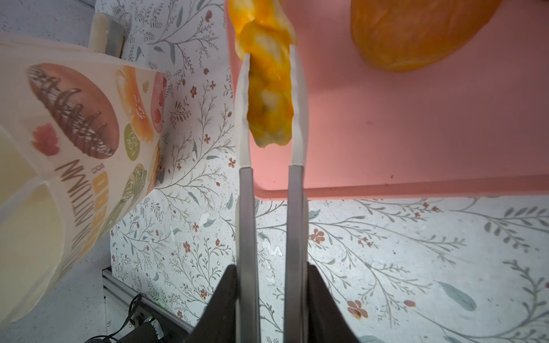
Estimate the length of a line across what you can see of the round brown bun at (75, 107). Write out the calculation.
True size ≈ 4.9 cm
Opposite edges: (56, 122), (100, 89)
Apparent size = √((100 − 56)² + (122 − 89)²) = 55 px
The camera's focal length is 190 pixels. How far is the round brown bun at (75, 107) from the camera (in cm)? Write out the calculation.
Distance from the camera = focal length × true size ÷ apparent size = 190 × 4.9 ÷ 55 = 16.9 cm
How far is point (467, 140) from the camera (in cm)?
14.4
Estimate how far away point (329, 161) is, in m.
0.20
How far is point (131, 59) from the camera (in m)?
0.42
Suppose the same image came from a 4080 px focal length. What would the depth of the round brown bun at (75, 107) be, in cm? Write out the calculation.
Distance from the camera = focal length × true size ÷ apparent size = 4080 × 4.9 ÷ 55 = 363.5 cm
